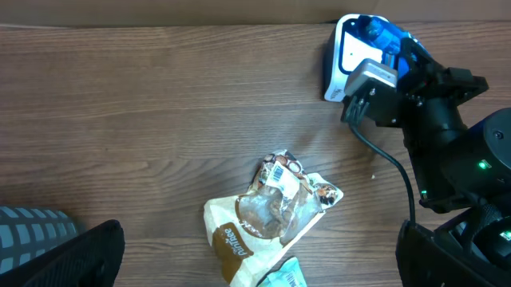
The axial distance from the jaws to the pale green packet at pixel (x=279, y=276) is 18.9cm.
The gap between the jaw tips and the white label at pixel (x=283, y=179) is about 29.2cm.
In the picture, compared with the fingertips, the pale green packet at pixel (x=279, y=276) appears lower.
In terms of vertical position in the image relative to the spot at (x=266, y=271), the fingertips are further up.
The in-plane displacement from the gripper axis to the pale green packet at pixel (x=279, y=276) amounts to 3.5cm to the right and 27.4cm down.
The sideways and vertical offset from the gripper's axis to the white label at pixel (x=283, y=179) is 3.9cm to the right and 14.3cm down.
